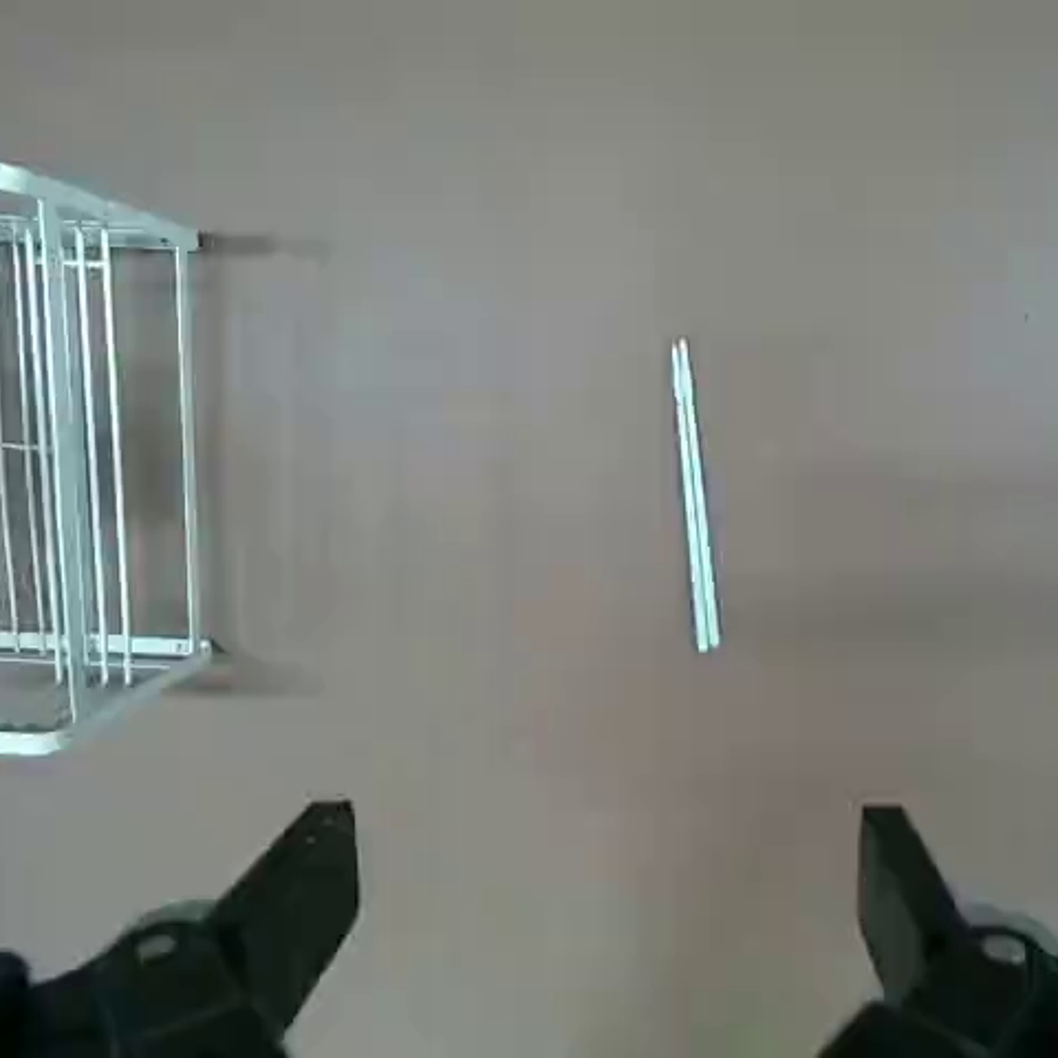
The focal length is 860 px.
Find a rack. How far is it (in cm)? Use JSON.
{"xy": [73, 474], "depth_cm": 47.7}
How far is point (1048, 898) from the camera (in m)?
0.687
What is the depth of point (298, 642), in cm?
65.2
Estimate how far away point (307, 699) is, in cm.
65.9
